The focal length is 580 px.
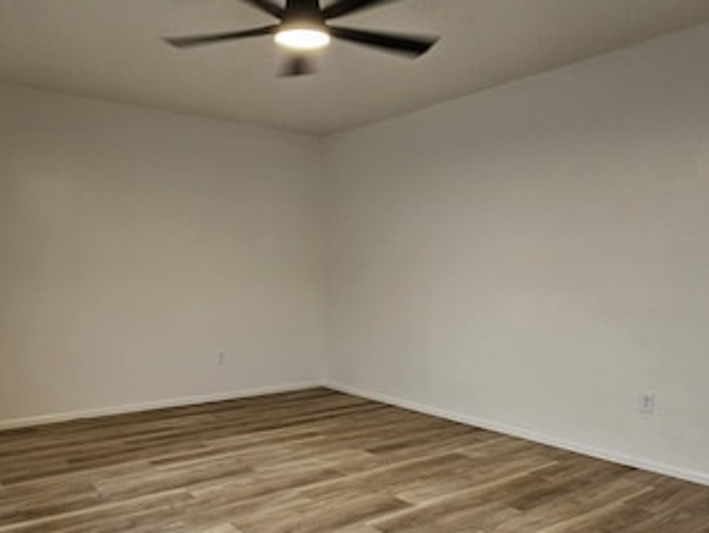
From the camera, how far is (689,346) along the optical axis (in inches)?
137

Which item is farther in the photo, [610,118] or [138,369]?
[138,369]

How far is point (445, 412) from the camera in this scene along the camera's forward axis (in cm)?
478

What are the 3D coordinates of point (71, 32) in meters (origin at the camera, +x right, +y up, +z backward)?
(-1.61, 1.28, -3.27)

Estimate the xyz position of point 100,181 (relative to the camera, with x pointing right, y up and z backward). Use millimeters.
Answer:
(-2055, 647, -4557)

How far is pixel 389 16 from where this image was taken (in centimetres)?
323

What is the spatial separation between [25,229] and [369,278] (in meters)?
2.95

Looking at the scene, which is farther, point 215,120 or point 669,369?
point 215,120

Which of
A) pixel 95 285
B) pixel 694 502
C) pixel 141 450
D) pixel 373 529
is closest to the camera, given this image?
pixel 373 529

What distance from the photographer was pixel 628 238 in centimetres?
378

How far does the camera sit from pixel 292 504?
2.81 m

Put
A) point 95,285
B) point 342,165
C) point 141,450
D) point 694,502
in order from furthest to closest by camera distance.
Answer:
1. point 342,165
2. point 95,285
3. point 141,450
4. point 694,502

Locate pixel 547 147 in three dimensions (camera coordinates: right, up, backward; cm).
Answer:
(127, 76, -420)

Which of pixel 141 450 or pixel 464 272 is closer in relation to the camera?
pixel 141 450

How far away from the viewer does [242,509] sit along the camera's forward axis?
274 centimetres

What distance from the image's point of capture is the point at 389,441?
158 inches

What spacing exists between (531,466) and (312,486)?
4.59 feet

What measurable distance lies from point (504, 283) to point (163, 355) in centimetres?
288

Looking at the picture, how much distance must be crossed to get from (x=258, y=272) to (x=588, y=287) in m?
2.91

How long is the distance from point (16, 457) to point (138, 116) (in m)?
2.81

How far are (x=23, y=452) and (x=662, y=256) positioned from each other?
414 cm

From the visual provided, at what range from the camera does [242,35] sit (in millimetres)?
2750

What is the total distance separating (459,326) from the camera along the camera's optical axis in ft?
15.5
